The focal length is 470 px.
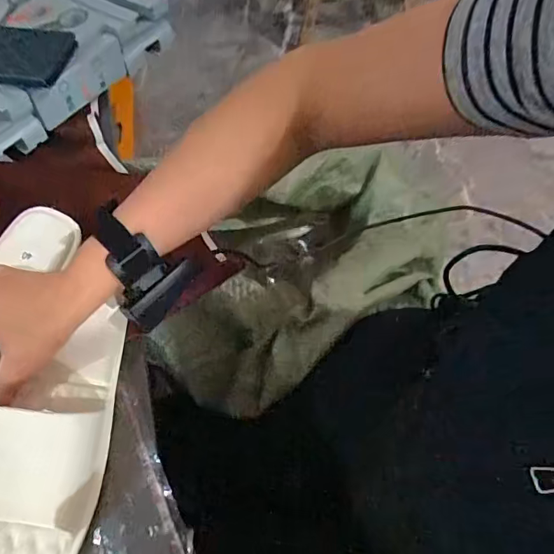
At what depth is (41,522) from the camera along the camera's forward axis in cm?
28.6

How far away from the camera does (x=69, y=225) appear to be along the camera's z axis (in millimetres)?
405

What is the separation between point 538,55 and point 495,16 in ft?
0.097

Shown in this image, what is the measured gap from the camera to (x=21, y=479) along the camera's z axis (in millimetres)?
289

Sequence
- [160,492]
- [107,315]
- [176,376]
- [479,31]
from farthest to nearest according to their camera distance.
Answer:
[176,376], [107,315], [160,492], [479,31]

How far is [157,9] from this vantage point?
59.0cm

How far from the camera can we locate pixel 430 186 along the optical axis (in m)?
0.829

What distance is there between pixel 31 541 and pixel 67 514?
0.124ft

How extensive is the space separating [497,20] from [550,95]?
0.046 metres

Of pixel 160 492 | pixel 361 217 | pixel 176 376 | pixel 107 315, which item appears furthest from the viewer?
pixel 361 217

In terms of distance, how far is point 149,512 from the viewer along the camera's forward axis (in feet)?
1.046

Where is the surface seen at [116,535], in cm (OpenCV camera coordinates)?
(-11.7, 18.8, 30.8)

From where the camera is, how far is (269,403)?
507mm

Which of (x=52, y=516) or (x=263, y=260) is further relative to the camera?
(x=263, y=260)

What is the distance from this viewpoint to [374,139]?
1.190ft

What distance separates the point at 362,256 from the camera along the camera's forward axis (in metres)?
0.681

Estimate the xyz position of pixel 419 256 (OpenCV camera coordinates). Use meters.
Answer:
(0.183, -0.023, 0.696)

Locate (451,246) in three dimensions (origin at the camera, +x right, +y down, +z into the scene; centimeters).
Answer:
(22.6, -3.6, 70.6)

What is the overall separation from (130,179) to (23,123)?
15.8 centimetres

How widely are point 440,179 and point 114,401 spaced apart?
2.117 ft

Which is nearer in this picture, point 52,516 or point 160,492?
point 52,516

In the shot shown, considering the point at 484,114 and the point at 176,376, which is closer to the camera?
the point at 484,114

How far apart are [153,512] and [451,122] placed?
0.333m
